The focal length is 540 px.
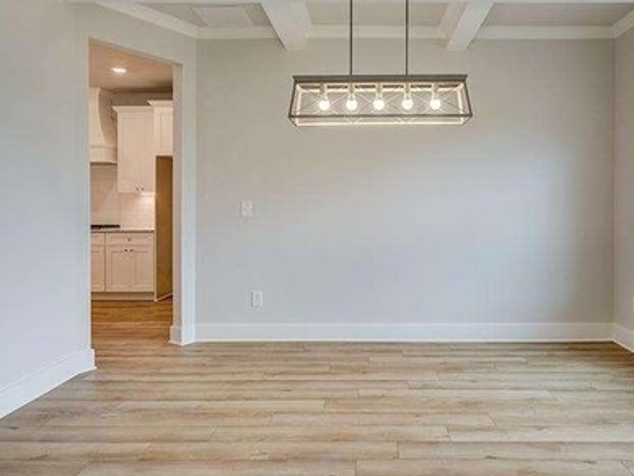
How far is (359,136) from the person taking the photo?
187 inches

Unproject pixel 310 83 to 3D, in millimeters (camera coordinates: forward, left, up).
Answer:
(2948, 29, 852)

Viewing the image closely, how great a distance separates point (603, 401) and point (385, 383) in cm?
137

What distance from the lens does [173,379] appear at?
3883 mm

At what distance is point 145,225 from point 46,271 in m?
3.83

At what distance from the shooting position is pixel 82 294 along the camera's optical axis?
4132 millimetres

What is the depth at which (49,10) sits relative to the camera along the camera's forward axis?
3.69m

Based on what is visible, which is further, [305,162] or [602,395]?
[305,162]

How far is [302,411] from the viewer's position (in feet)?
10.5

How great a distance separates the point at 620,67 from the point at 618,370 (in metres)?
2.58

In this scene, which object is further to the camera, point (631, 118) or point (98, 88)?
point (98, 88)

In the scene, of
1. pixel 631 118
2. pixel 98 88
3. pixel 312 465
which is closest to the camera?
pixel 312 465

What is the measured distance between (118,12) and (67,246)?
1833 mm

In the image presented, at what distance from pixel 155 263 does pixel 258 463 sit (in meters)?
4.82

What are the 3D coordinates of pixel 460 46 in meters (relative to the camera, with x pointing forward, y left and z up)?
(4.54, -1.26, 1.67)

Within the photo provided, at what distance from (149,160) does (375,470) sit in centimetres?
572

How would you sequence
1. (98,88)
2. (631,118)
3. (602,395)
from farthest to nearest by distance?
(98,88)
(631,118)
(602,395)

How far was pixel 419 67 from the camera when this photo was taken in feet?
15.4

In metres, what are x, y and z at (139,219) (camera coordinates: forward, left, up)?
(7.50, 2.37, 0.26)

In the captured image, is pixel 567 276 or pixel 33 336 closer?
pixel 33 336

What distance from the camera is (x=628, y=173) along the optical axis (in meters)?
4.30

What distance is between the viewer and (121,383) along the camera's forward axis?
150 inches

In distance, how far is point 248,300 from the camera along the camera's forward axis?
4.92 meters
